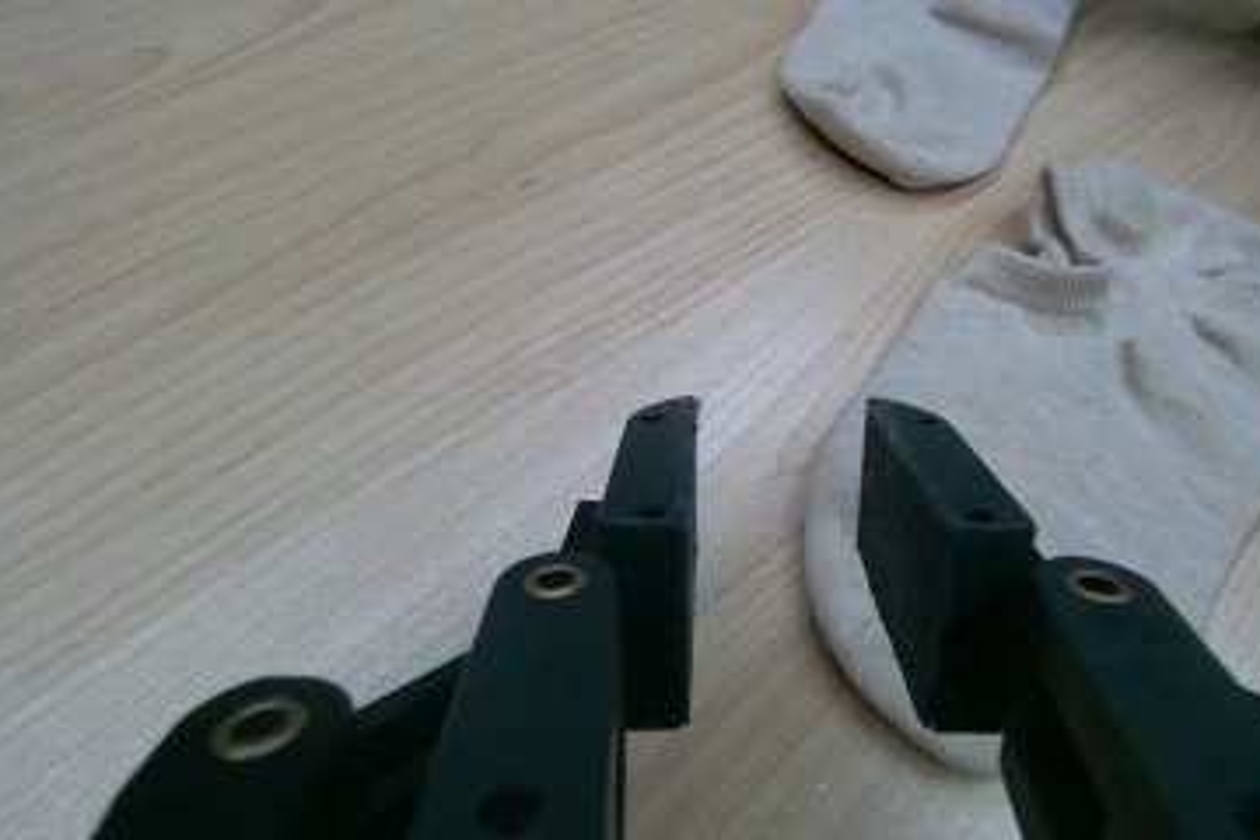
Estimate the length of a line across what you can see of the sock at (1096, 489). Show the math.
True size ~ 8.3 cm
Edges: (898, 348), (1222, 580)
Apparent size = sqrt((1222 - 898)**2 + (580 - 348)**2) = 398 px
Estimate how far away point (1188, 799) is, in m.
0.047
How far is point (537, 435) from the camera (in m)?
0.161
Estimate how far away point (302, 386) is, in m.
0.162
